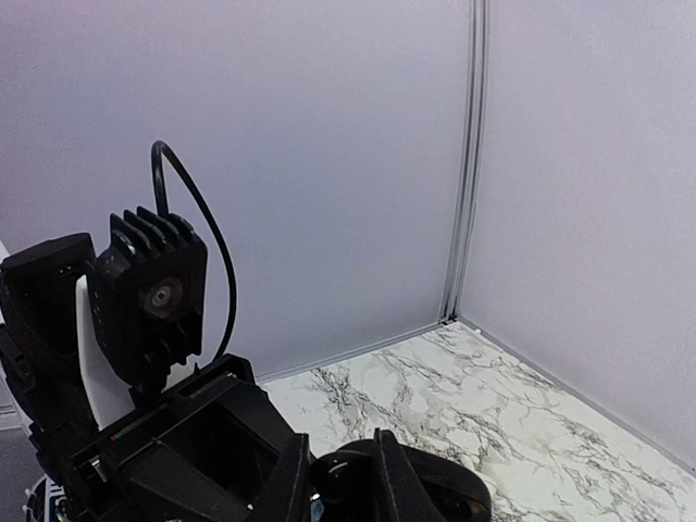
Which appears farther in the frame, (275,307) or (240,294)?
(275,307)

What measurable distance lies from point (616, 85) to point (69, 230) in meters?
0.86

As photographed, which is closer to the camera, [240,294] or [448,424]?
[448,424]

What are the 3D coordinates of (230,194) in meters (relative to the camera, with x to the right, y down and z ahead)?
(-0.163, -0.097, 0.542)

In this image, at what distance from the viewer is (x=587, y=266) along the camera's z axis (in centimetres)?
55.4

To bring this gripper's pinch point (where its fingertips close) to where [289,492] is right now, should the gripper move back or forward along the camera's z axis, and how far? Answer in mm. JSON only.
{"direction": "back", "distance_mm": 29}

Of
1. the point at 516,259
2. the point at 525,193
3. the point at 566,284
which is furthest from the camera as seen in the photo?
the point at 516,259

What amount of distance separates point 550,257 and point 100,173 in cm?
75.5

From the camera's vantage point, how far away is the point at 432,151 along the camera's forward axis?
2.328ft

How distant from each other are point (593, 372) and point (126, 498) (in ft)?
2.34

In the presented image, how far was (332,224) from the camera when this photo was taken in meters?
0.65

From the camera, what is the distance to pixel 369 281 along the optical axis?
0.73m

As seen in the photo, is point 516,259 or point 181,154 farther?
point 516,259

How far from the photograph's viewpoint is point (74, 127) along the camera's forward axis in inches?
15.58

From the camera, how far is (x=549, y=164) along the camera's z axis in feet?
1.95

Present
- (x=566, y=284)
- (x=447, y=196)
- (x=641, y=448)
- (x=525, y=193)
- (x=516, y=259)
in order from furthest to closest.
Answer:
(x=447, y=196)
(x=516, y=259)
(x=525, y=193)
(x=566, y=284)
(x=641, y=448)

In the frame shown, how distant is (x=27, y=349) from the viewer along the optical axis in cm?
14.9

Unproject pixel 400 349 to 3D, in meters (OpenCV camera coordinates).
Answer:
(0.120, 0.177, 0.709)

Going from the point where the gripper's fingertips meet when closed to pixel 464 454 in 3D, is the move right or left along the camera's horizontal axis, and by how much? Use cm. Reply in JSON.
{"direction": "right", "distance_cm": 17.8}

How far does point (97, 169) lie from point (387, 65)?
499mm

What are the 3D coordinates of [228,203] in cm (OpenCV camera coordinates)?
(-16.6, -8.2, 54.5)

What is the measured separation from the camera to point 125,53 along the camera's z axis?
397 mm

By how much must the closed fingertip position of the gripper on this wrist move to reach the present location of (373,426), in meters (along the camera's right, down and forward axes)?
(0.050, 0.198, 0.424)

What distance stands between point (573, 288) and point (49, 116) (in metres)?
0.87

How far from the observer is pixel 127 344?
10.3 cm

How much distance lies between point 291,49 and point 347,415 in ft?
1.86

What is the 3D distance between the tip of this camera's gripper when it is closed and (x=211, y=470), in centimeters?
7.1
